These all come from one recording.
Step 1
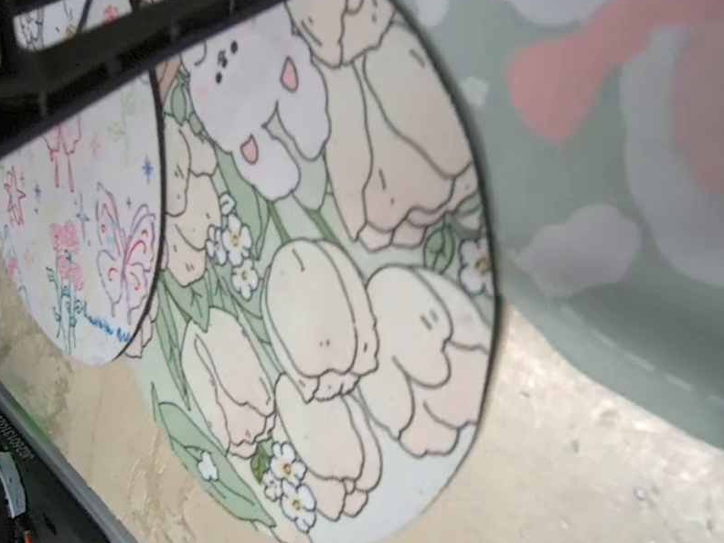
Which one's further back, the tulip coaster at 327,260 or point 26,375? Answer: point 26,375
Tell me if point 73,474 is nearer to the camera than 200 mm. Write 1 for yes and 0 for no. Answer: 0
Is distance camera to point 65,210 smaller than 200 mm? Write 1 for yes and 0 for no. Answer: 0
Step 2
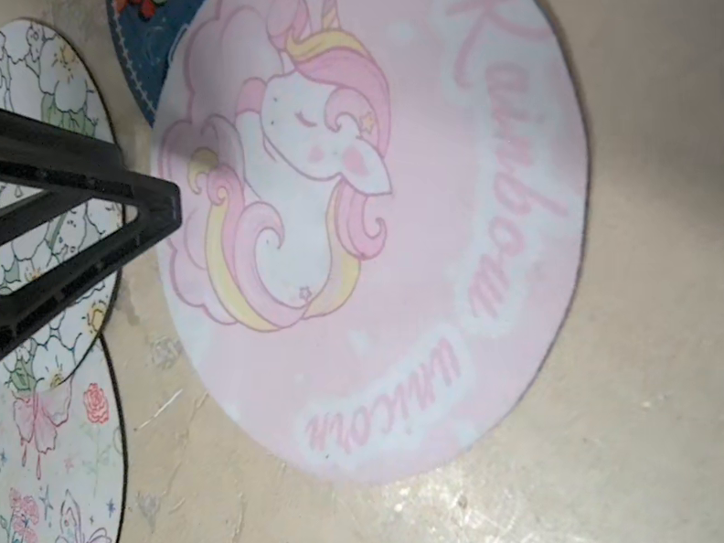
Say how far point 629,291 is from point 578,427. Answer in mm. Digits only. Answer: 39
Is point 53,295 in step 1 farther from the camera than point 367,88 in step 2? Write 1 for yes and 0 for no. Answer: 1
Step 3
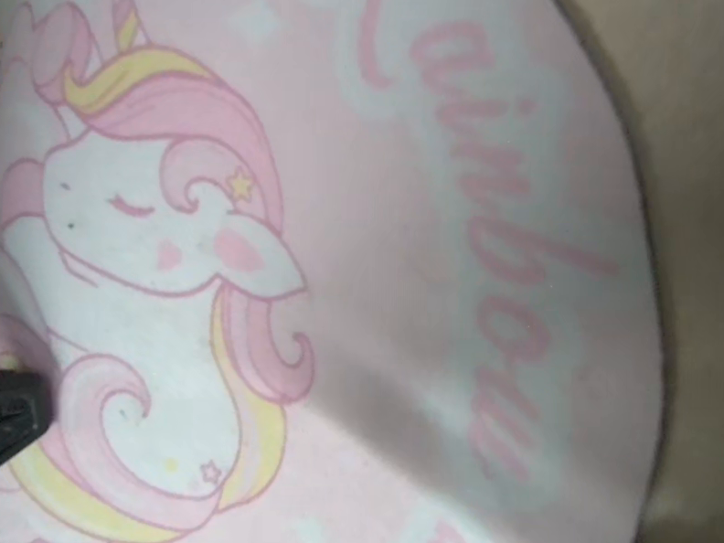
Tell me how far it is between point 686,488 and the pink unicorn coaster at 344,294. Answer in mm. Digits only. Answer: 62
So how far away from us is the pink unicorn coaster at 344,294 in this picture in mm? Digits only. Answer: 113
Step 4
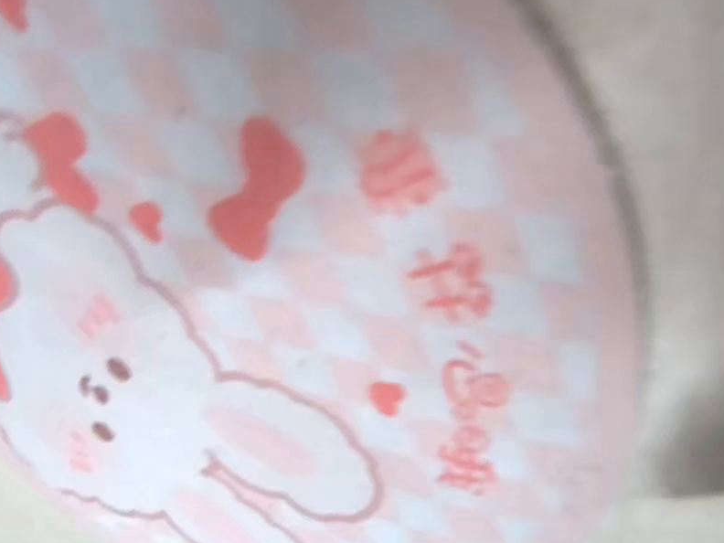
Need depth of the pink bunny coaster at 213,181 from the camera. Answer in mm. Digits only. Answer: 106
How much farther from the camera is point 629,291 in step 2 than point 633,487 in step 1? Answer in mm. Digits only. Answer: 34
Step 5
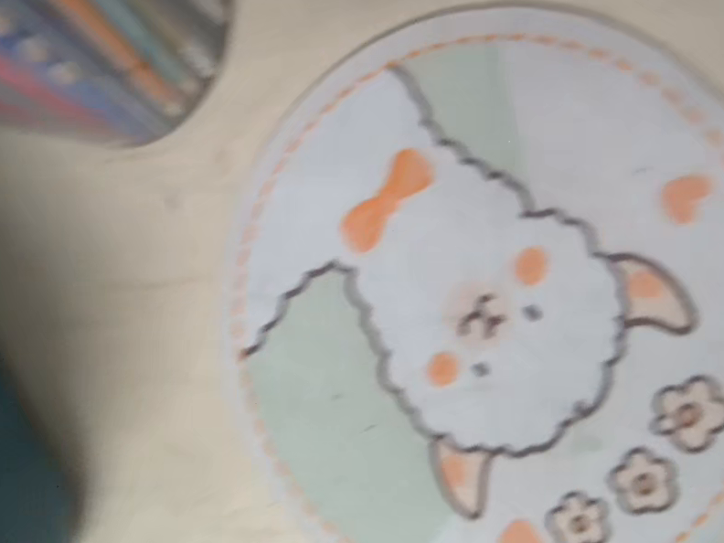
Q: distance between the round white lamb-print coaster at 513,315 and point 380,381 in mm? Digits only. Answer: 48
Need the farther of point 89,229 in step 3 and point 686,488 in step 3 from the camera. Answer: point 89,229 in step 3
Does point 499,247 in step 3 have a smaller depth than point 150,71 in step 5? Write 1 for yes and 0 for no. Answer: 1
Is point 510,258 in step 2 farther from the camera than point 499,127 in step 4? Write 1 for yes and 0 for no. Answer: 1
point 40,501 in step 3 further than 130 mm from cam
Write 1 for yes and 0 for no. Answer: 1
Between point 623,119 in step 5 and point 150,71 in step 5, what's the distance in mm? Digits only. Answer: 144
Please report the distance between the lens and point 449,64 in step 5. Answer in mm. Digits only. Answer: 198
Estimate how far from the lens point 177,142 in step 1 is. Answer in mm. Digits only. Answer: 215
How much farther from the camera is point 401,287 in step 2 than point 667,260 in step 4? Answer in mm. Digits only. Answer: 117
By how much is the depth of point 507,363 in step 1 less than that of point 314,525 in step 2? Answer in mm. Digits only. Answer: 84
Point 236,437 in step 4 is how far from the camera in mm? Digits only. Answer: 140
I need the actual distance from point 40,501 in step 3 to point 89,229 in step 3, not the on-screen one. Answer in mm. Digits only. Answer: 78
